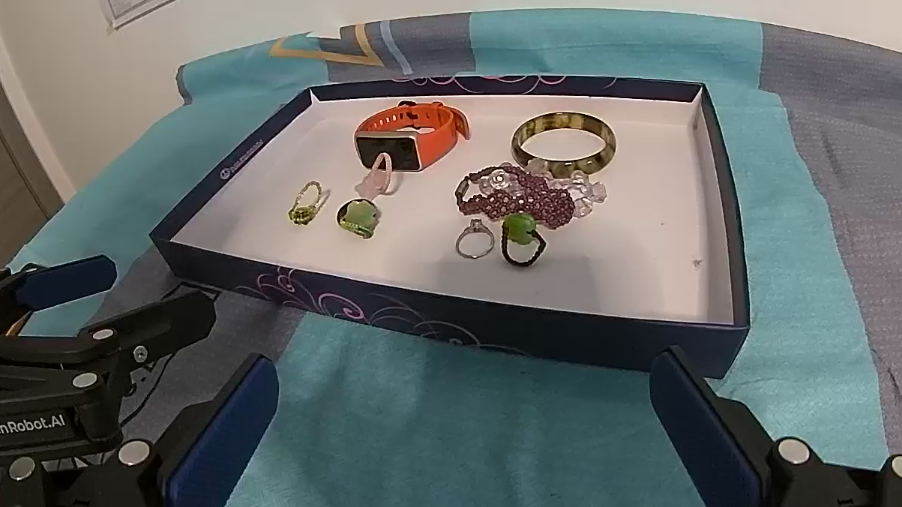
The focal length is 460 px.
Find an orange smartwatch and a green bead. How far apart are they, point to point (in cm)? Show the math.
Orange smartwatch: at (427, 151), depth ≈ 27.1 cm
Green bead: at (519, 229), depth ≈ 20.8 cm
Gap across the image ≈ 6.5 cm
Depth gap = 27.1 − 20.8 = 6.3 cm
Distance = √(gap across the image² + depth gap²) = √(6.5² + 6.3²) = 9.1 cm
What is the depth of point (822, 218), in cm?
18.5
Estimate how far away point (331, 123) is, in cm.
34.9
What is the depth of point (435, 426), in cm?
15.4
